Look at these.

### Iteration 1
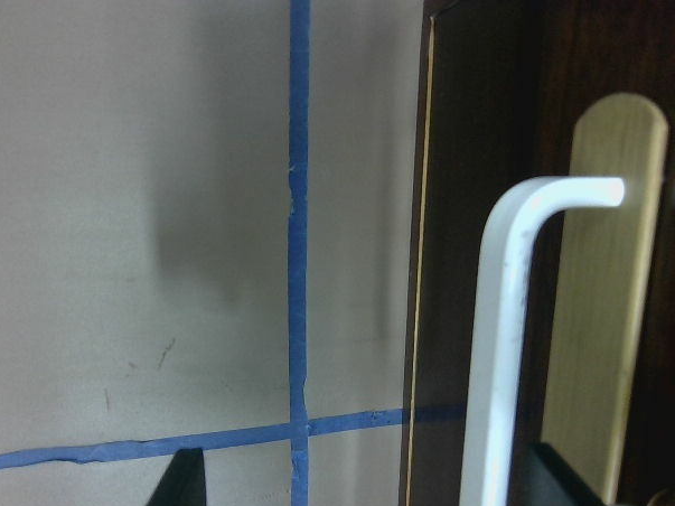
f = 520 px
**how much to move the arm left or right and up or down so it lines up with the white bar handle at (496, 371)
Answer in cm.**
4.3 to the right, 2.6 up


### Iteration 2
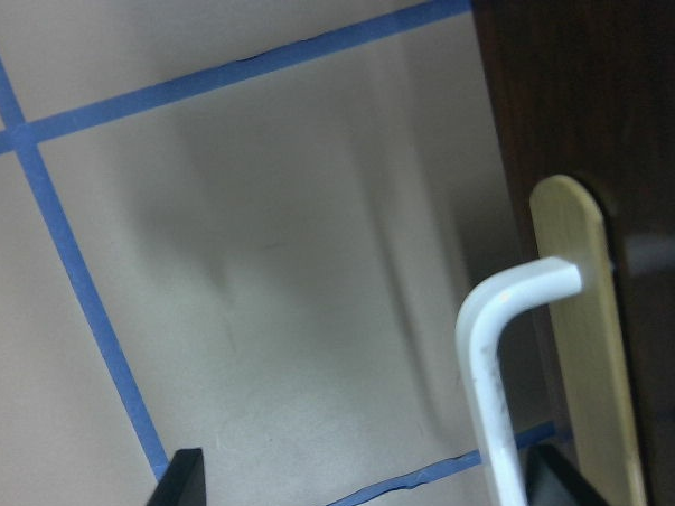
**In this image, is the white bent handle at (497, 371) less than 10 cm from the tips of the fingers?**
Yes.

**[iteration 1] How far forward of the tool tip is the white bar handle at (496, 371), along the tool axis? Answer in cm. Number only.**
0.5

